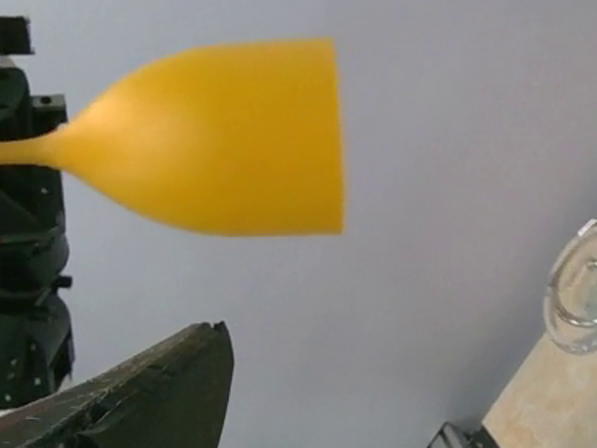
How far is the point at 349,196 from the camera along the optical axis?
2.741 ft

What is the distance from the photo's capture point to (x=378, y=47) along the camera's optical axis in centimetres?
80.0

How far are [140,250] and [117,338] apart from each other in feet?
0.354

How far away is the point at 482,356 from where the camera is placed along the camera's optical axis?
2.956 ft

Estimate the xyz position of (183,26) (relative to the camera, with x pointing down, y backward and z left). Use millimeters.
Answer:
(-209, -777, 117)

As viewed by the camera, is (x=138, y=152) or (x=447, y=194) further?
(x=447, y=194)

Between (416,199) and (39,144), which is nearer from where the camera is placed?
(39,144)

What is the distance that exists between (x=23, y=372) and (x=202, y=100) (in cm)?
29.1

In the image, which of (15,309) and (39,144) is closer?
(39,144)

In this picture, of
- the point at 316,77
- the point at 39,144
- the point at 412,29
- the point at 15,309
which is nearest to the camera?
the point at 316,77

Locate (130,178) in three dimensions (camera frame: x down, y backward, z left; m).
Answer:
(-0.017, -0.279, 0.061)

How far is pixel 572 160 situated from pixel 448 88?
7.63 inches

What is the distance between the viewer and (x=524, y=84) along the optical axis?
32.49 inches

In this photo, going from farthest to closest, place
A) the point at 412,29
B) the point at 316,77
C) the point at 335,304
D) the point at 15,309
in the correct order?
the point at 335,304, the point at 412,29, the point at 15,309, the point at 316,77

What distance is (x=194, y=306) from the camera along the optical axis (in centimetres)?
84.7

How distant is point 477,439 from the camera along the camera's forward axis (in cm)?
85.1

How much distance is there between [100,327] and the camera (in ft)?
2.760

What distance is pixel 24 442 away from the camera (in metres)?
0.090

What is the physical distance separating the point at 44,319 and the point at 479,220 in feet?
1.780

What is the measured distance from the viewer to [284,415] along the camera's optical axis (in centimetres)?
89.0

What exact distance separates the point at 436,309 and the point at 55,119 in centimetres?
57.0

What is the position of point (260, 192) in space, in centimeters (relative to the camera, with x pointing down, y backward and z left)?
(-1.2, -27.0, 1.3)

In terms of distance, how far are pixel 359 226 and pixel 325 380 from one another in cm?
20.3
